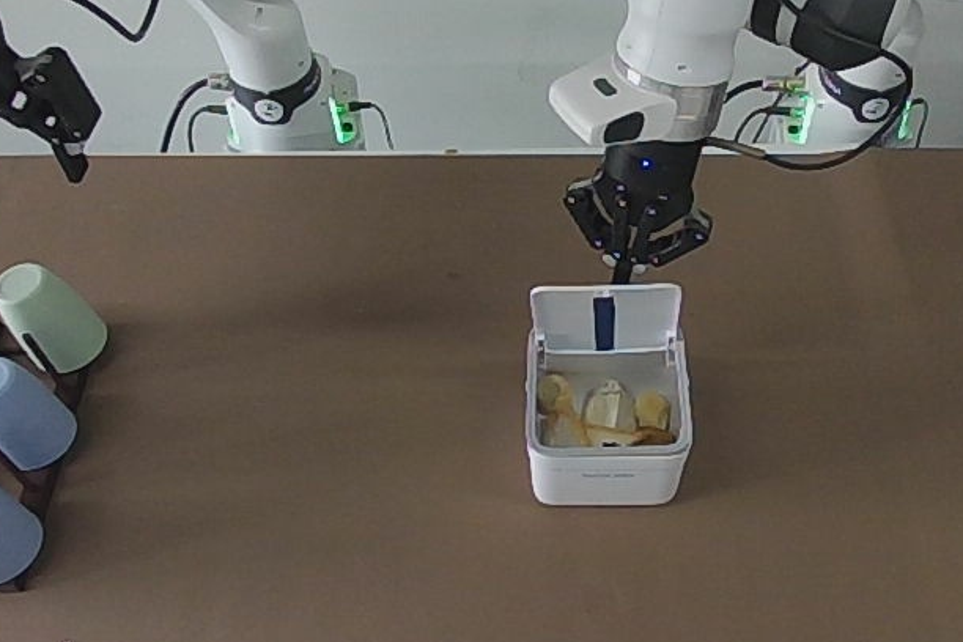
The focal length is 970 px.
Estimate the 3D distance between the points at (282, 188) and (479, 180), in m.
0.245
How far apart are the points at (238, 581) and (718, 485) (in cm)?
47.1
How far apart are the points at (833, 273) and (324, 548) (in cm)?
64.5
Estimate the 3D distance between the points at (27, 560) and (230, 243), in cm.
42.0
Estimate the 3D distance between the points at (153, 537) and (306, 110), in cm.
63.3
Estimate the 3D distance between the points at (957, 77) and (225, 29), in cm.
146.4
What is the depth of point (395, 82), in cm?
193.5
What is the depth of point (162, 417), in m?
1.004
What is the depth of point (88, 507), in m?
0.944
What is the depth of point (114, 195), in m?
1.187
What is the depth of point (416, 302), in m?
1.103
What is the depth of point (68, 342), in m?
0.990
